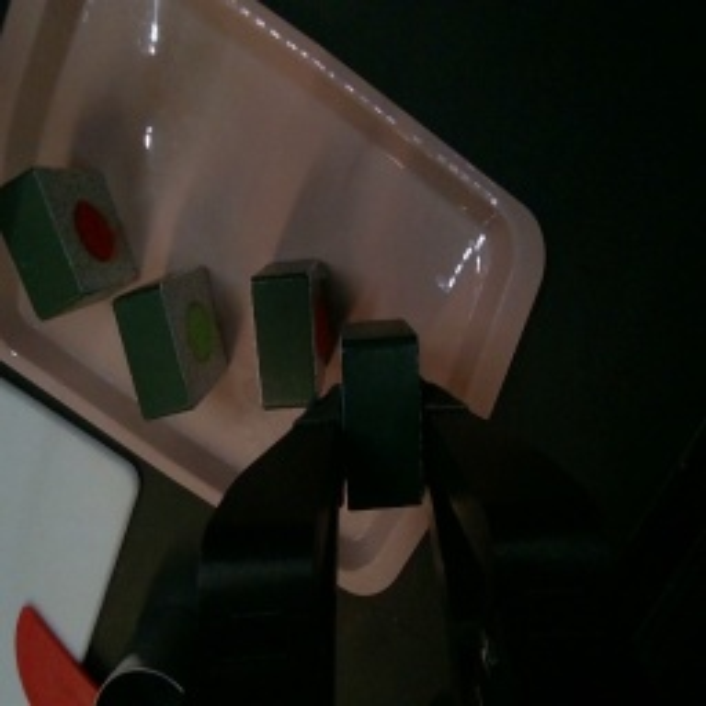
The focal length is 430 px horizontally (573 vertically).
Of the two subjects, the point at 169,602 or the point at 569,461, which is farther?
the point at 169,602

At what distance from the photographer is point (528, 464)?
0.087 m

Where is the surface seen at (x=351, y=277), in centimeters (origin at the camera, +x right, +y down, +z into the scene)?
(-0.2, -2.4, 18.2)

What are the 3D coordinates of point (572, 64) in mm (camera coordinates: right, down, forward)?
(83, -83, 163)

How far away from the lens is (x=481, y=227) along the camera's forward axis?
174 mm

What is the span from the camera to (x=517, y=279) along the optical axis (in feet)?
0.555

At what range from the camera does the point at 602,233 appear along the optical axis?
173mm

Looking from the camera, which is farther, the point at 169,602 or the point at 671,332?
the point at 169,602

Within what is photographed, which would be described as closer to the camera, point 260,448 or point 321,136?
point 321,136

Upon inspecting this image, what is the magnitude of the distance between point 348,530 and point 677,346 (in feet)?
0.506

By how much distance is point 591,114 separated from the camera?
16.6 centimetres

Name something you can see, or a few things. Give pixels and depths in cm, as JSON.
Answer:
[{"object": "pink tray", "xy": [249, 111], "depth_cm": 17.3}]

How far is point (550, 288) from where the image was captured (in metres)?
0.178

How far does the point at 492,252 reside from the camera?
17.5 centimetres

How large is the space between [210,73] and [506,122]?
0.387 feet

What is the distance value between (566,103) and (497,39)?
3.2cm

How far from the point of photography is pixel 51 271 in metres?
0.150

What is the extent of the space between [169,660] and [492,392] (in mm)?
170
